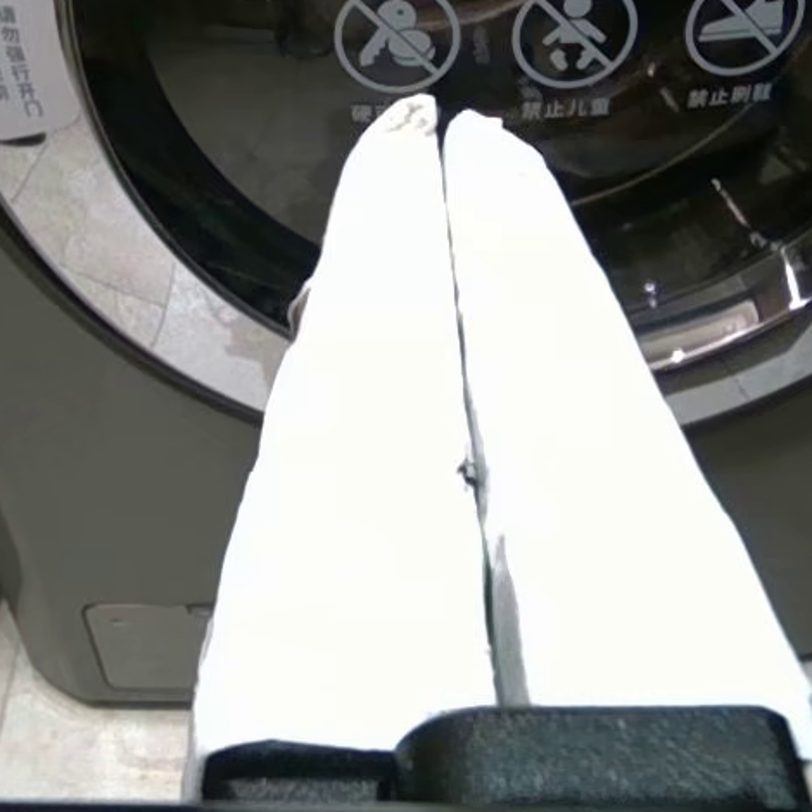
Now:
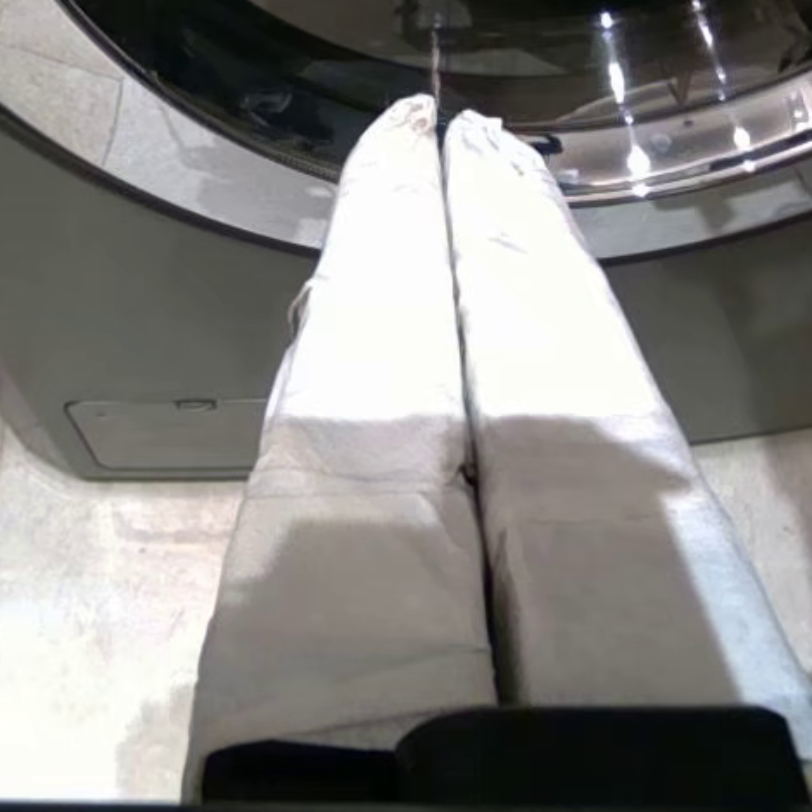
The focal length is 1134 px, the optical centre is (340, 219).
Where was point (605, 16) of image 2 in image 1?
hidden
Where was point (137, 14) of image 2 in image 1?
[186, 212]
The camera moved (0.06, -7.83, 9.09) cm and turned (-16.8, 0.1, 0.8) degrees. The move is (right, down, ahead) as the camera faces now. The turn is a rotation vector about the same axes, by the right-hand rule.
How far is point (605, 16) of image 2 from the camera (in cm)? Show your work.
In image 1: hidden, so can't triangulate
Depth ≈ 43.9 cm
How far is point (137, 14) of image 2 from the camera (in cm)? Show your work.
In image 1: (186, 212)
Lens distortion: small
Without the rotation = (186, 212) rotated by (16.8, -0.1, -0.8) degrees = (174, -129)
Shift in y = -129 - 14 = -143 px
Pixels from centre = -129 - 219 = -348 px
Depth = (focal length * move down - pixels from centre * move ahead) / shift = (1134 * (-7.83) - (-348) * 9.09) / (-143) = (-8879.22 - (-3163.32)) / (-143) = -5715.9 / (-143) = 40.0 cm
